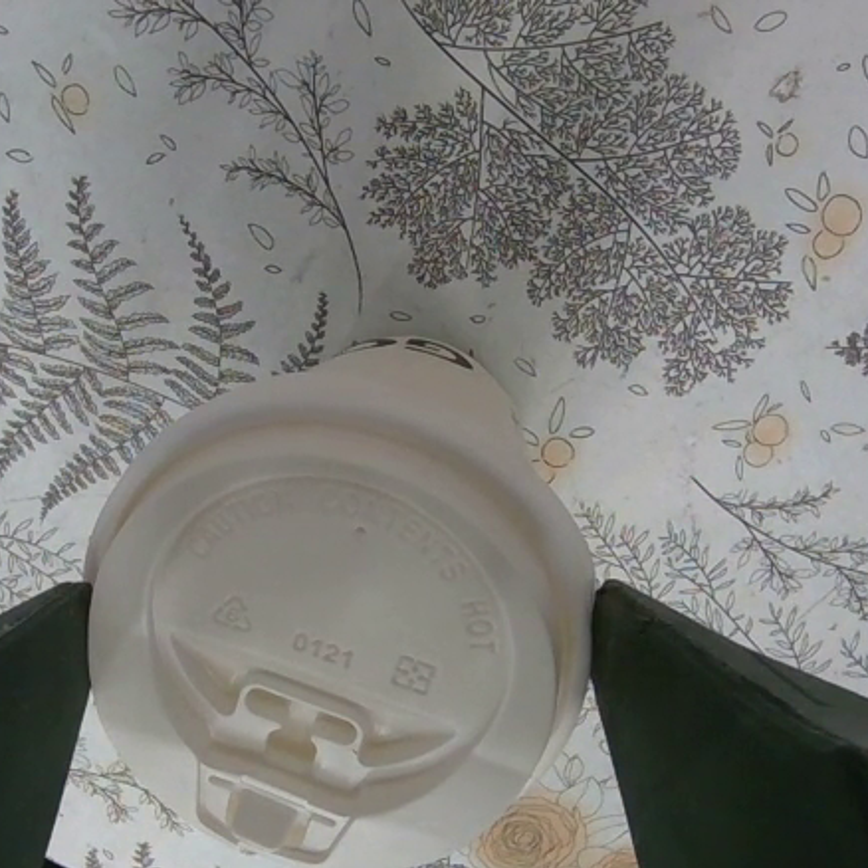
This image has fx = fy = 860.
Query: What is the distance that the fingertips are from the cup in centimeters?
Result: 2.0 cm
